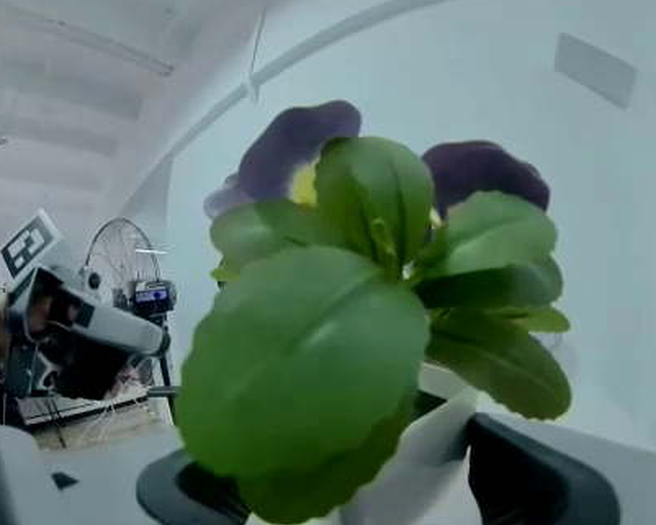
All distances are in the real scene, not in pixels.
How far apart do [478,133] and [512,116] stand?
10.9cm

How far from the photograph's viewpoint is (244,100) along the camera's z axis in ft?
4.060

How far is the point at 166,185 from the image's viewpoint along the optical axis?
6.882 ft

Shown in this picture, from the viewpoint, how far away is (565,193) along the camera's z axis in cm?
42.6

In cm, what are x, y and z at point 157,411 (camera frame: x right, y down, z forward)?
(-153.6, 123.9, 178.3)

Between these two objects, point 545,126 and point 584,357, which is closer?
point 584,357

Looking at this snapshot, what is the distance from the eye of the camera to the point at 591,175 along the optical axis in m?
0.384

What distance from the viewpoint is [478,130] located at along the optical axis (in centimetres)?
56.4

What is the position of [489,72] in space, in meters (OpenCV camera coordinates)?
(0.449, -0.582, 0.543)

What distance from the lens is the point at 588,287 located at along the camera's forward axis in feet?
1.249

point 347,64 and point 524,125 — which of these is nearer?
point 524,125

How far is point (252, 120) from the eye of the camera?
3.809ft

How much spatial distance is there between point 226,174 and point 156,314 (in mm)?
763

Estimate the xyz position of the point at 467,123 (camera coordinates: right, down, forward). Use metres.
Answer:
(0.375, -0.404, 0.584)

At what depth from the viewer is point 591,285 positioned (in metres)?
0.376

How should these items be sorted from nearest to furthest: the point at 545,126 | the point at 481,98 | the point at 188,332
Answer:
the point at 545,126, the point at 481,98, the point at 188,332

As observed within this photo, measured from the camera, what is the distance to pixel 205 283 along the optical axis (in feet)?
4.279

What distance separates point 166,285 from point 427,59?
4.554 ft

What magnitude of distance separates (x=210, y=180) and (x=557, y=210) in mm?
1544

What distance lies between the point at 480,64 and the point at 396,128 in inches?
13.26

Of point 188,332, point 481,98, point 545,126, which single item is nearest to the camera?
point 545,126

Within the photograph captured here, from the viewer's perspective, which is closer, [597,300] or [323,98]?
[597,300]

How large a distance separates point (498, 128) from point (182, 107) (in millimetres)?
2166
